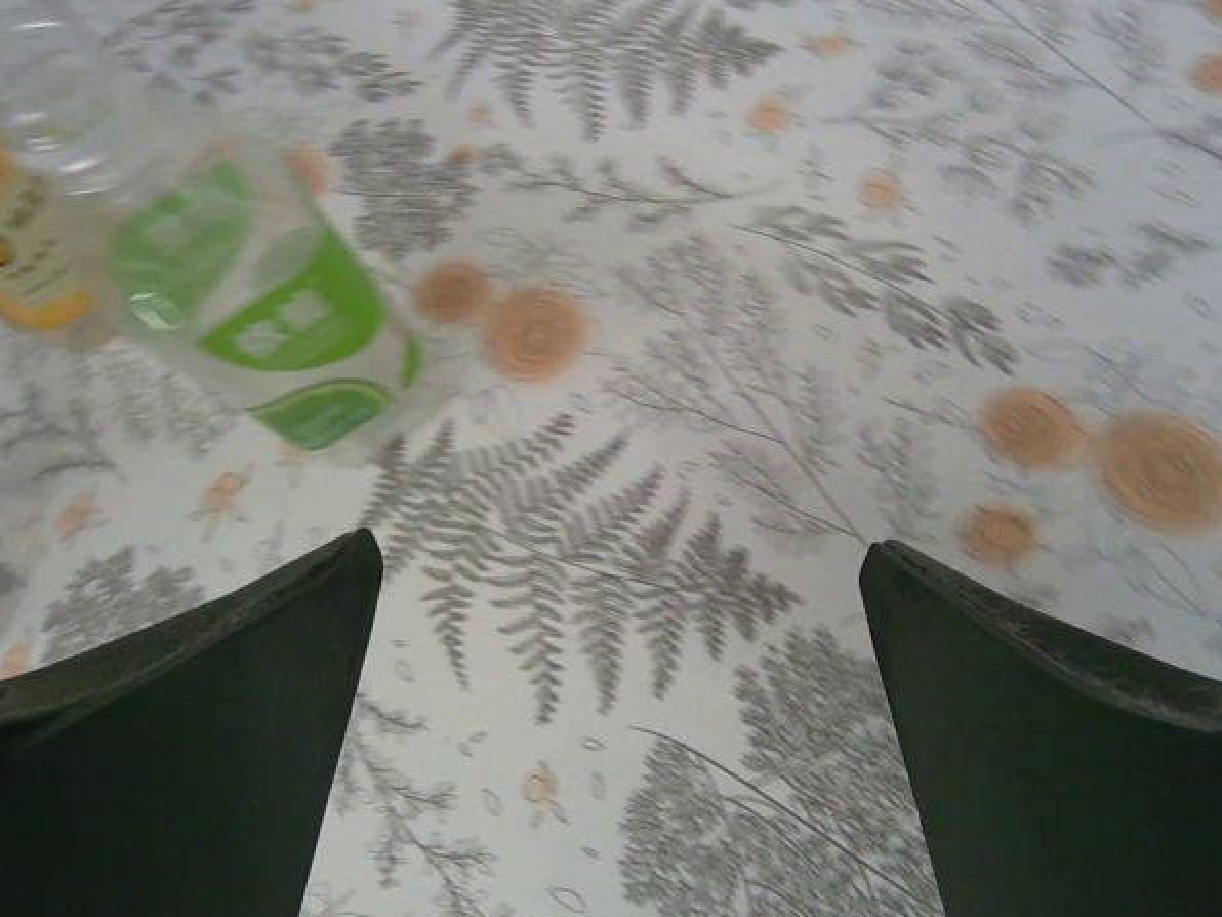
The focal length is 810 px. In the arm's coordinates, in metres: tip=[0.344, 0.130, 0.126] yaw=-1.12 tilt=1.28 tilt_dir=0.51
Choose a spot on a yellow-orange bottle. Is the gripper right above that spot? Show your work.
Yellow-orange bottle: at (19, 249)
Going straight down, the gripper lands at: (682, 657)
Error right in the picture ≈ -0.232 m
Error up in the picture ≈ 0.139 m
Picture right, in the arm's axes = (cos(yaw), sin(yaw)) = (cos(-1.12), sin(-1.12)) = (0.436, -0.900)
Picture up, in the arm's axes = (-sin(yaw), cos(yaw)) = (0.900, 0.436)
Move = error right * picture right + error up * picture up = -0.232 * (0.436, -0.900) + 0.139 * (0.900, 0.436) = (0.024, 0.269) m
Goal = tip + move = (0.344, 0.130) + (0.024, 0.269) = (0.368, 0.399) m
Distance to move = sqrt(0.024^2 + 0.269^2) = 0.270 m
Lined up (within 0.02 m)? 0.270 >= 0.02, so no
